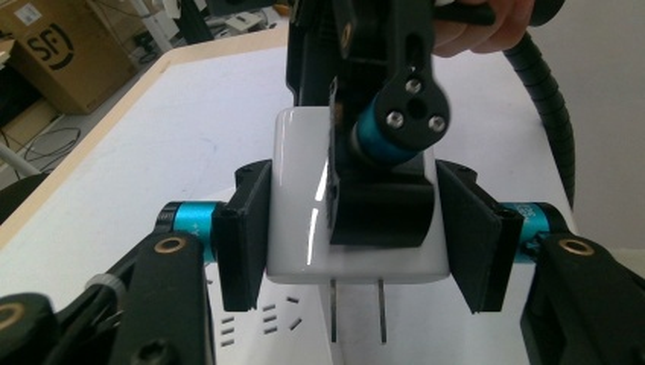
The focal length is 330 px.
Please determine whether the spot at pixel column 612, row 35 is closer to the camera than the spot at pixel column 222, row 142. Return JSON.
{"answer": false}

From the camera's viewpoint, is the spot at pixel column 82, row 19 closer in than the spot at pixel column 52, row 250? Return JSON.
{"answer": false}

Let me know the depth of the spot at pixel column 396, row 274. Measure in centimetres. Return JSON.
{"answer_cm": 8.5}

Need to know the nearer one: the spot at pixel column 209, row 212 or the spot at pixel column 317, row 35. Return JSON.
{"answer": "spot at pixel column 209, row 212"}

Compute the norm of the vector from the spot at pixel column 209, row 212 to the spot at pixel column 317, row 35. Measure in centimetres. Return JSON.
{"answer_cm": 9.7}

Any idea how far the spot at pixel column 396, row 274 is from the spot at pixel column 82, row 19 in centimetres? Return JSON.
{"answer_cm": 268.1}

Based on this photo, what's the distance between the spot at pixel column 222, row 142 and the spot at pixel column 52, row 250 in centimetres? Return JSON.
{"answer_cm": 19.2}

